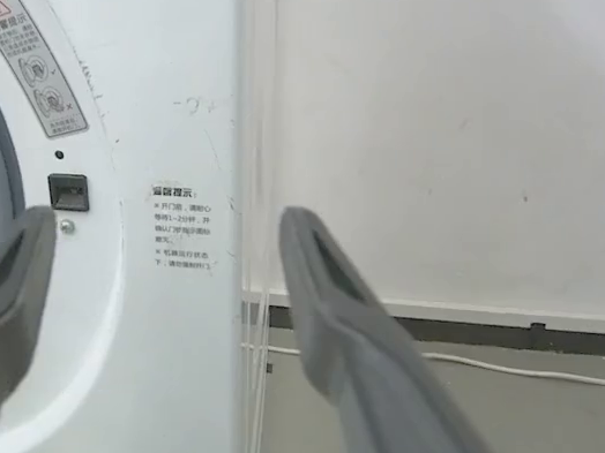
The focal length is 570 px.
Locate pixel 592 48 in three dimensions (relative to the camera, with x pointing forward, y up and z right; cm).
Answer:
(76.9, 21.6, 34.0)

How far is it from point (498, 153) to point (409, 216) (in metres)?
0.139

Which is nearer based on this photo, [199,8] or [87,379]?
[199,8]

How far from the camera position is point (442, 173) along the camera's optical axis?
2.763 ft

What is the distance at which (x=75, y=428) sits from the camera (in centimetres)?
35.0

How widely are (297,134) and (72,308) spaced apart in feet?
1.774

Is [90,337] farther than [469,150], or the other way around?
[469,150]

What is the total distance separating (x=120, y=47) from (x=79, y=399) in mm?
223

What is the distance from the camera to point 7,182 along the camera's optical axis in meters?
0.293

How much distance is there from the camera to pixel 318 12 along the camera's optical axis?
75.0 cm

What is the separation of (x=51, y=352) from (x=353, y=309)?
31.3 centimetres

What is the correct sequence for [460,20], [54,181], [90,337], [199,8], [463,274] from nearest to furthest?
1. [199,8]
2. [54,181]
3. [90,337]
4. [460,20]
5. [463,274]

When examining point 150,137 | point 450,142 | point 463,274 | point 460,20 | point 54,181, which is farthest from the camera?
point 463,274

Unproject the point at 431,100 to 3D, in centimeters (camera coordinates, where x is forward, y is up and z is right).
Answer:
(79.8, 16.6, 16.2)

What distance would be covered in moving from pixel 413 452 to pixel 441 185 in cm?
79.8

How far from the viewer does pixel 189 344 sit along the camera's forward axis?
0.316 metres

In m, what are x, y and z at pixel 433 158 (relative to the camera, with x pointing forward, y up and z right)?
(0.832, 0.094, 0.170)

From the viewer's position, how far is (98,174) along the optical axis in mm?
291

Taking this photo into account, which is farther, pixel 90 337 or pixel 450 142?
pixel 450 142

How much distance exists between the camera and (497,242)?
2.901 ft

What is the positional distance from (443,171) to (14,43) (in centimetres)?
66.9

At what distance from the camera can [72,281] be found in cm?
32.2

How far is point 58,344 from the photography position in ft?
1.126
